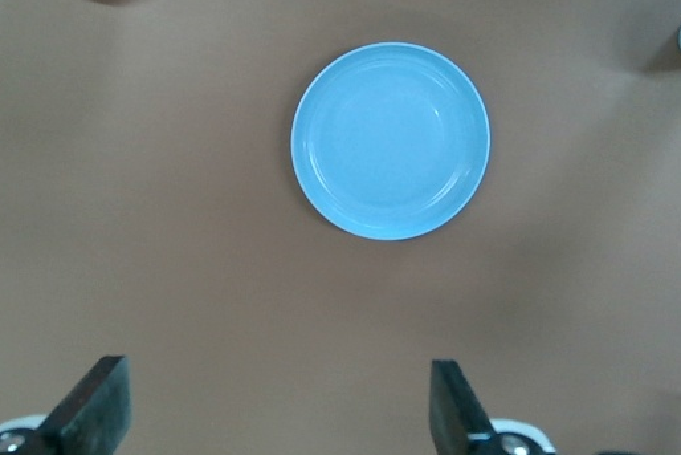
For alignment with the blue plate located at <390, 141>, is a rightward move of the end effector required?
yes
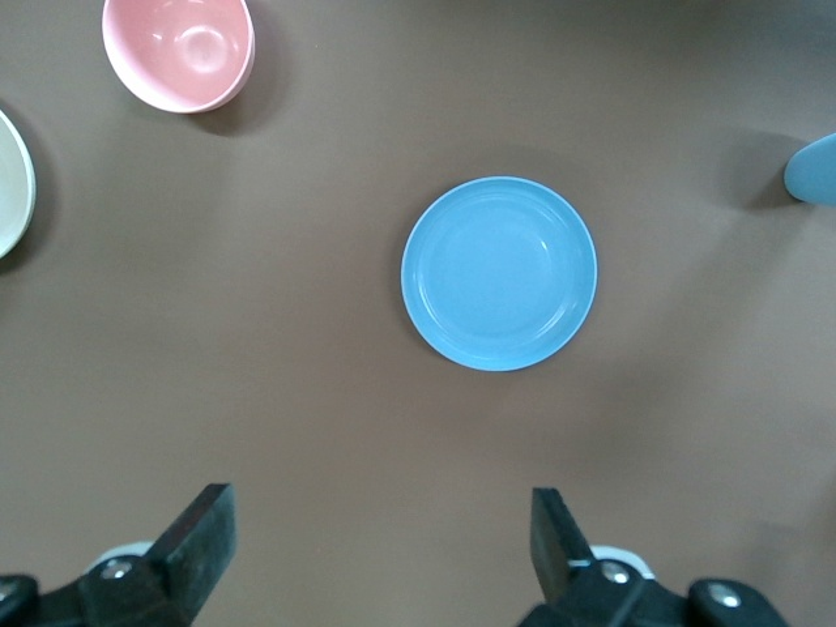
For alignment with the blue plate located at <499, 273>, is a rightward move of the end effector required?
yes
